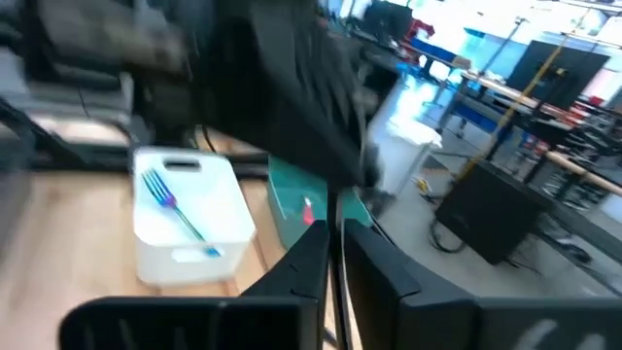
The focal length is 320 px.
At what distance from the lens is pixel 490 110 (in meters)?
3.72

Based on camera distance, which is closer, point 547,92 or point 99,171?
point 99,171

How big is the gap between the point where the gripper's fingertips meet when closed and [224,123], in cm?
6.6

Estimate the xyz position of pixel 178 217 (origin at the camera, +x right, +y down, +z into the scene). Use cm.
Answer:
(-19.7, 6.1, 47.4)

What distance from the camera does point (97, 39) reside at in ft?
0.38

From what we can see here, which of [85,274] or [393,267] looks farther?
[85,274]

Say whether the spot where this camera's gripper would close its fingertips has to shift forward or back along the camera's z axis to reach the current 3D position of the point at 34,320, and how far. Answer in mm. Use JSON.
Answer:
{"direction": "forward", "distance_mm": 201}

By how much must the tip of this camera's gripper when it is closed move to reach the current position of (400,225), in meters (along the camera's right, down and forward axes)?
(0.677, 0.339, 2.233)

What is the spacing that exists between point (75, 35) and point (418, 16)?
5.24 m

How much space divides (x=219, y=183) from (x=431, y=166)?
3.46m

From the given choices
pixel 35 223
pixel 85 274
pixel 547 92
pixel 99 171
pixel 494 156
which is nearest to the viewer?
pixel 85 274

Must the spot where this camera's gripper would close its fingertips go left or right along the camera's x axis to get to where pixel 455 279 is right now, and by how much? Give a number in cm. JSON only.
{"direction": "right", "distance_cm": 91.9}

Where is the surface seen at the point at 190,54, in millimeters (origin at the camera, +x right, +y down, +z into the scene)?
(-47, -49, 125)

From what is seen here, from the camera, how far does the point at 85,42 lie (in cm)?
11.3

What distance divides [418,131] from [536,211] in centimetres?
94.2

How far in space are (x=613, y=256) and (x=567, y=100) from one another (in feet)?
3.79

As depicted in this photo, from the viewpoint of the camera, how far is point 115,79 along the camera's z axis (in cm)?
13.1

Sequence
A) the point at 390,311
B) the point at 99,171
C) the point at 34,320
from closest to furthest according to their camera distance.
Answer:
the point at 390,311 < the point at 34,320 < the point at 99,171

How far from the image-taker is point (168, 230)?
1.475 feet

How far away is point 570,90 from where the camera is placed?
7.668ft

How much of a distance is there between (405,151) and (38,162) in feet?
7.14

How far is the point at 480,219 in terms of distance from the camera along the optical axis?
2.26m

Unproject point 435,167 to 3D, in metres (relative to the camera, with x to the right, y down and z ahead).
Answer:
(1.465, -0.108, 3.615)

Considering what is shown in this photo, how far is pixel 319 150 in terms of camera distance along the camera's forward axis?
11.4cm

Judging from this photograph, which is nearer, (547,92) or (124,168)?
(124,168)

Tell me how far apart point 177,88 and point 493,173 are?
2.47m

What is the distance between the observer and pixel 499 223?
219.5cm
